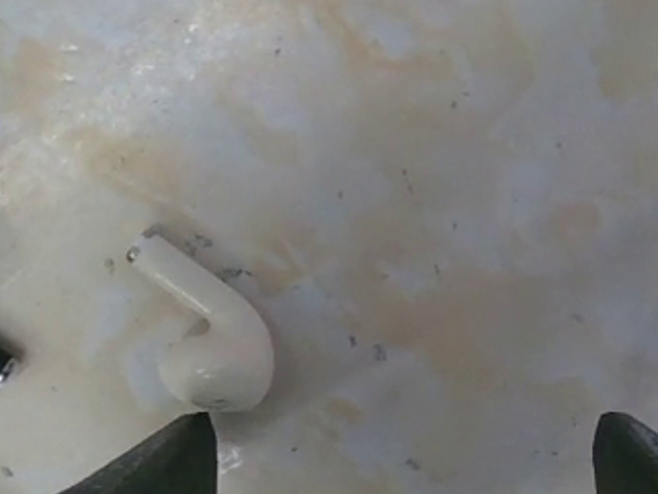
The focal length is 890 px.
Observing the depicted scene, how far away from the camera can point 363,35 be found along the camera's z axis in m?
0.137

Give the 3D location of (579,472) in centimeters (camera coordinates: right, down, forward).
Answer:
(4.6, 4.1, 15.5)

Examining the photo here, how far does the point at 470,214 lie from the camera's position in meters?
0.143

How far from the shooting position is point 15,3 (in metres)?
0.138

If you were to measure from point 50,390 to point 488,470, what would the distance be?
0.077 metres

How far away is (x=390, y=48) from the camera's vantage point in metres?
0.137

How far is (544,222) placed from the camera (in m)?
0.143

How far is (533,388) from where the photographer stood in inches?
5.95

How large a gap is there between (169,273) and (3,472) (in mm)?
49

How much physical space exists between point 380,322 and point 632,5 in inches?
2.53

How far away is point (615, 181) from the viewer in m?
0.141

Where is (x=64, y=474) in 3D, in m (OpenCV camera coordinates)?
(-0.046, 0.040, 0.160)

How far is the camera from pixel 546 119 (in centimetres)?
13.9

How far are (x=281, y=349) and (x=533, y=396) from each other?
4.5cm

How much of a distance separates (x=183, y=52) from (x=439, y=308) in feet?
0.187

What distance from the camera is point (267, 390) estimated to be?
0.153 metres

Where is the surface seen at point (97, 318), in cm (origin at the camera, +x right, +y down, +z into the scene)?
(-3.8, 1.2, 15.1)

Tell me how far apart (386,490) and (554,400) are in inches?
1.36
